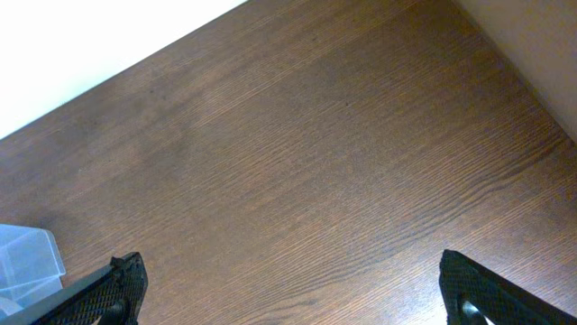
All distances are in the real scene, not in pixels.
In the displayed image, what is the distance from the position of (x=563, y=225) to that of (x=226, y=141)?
0.424 meters

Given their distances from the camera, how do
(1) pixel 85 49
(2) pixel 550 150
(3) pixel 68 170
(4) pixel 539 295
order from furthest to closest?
(3) pixel 68 170
(1) pixel 85 49
(2) pixel 550 150
(4) pixel 539 295

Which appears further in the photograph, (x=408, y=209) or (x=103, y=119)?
(x=103, y=119)

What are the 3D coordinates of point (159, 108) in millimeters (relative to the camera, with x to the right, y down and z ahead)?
(-186, -77, 429)

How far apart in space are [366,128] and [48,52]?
0.417m

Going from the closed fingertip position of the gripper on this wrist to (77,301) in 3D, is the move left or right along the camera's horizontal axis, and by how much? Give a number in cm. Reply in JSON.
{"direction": "left", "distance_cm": 4.9}

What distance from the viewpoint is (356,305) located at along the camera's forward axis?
342 millimetres

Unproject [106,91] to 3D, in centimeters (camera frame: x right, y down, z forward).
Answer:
(-27.5, -10.7, 44.6)

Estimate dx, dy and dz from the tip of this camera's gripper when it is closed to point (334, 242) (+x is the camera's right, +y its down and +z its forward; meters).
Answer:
(0.061, 0.065, 0.266)

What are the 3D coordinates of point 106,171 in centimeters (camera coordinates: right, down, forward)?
(-25.6, 1.4, 41.6)

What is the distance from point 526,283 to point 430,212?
0.125 meters

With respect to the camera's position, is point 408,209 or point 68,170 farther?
point 68,170

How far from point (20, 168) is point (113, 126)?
0.503 feet

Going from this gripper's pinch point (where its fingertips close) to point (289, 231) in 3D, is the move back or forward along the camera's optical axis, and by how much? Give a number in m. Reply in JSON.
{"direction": "forward", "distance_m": 0.275}

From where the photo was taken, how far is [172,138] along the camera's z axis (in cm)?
41.6

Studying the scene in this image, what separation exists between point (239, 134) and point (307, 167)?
0.348 feet

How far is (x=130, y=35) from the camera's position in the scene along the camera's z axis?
0.400 m

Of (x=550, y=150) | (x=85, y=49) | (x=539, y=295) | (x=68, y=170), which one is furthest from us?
(x=68, y=170)

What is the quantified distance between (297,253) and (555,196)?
1.037 ft

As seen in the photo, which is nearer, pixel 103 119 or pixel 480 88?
pixel 480 88

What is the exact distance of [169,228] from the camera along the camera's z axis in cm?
38.7

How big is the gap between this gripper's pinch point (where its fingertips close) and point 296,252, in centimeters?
28.0

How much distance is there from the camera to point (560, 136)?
0.361 meters

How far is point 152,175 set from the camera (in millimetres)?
407

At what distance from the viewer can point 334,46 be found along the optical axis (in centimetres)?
42.1

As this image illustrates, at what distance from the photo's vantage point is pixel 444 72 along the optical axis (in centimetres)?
39.5

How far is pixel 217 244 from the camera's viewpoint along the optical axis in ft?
1.233
